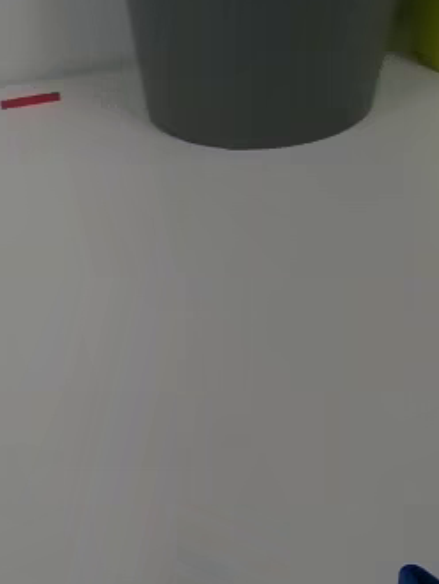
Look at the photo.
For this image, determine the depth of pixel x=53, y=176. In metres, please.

0.444 metres

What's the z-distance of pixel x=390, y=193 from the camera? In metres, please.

0.410 metres

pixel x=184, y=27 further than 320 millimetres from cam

yes

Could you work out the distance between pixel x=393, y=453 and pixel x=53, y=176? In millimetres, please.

288 millimetres

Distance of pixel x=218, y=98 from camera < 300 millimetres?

no

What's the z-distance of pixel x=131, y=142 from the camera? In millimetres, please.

484 millimetres

